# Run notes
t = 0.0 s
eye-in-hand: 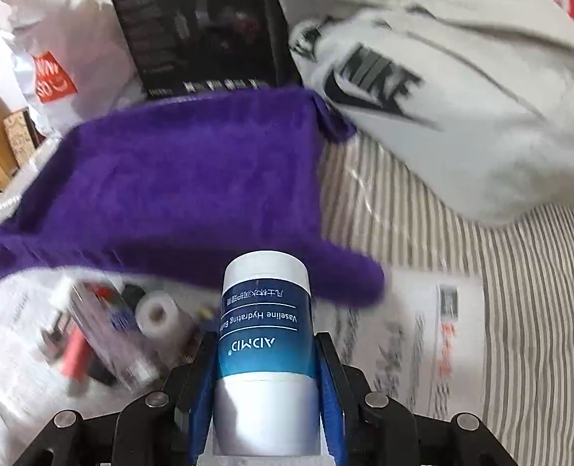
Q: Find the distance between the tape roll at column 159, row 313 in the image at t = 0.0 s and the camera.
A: 6.9 inches
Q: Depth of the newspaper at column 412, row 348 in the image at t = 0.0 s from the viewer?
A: 6.5 inches
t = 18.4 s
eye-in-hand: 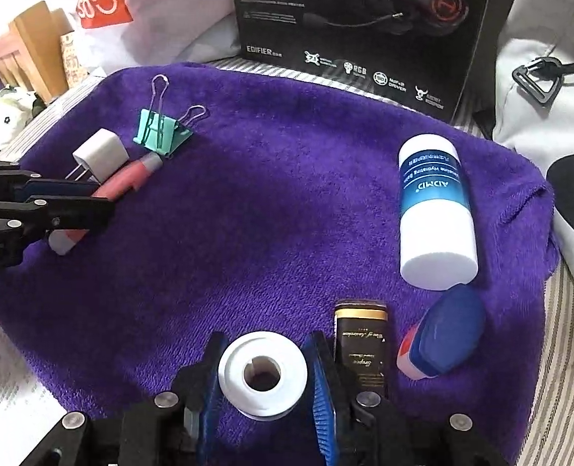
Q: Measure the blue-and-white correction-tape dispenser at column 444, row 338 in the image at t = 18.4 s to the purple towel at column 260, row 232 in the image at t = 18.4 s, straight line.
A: 3.9 inches
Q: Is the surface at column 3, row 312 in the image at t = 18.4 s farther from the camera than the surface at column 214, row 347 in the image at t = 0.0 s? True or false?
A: True
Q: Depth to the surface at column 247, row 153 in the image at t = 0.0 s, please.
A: 11.4 inches
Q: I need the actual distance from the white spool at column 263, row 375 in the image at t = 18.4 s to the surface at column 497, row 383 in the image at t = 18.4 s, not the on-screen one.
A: 3.9 inches
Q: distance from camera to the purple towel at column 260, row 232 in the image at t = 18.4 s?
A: 6.1 inches
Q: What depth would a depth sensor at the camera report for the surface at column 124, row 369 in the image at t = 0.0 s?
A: 5.8 inches
